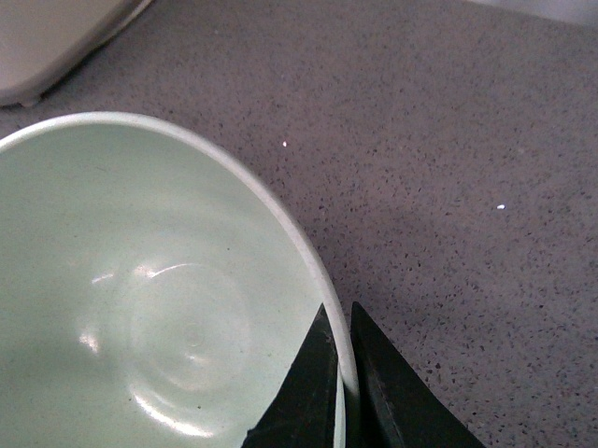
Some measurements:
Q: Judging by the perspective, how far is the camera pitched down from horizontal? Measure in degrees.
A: 61
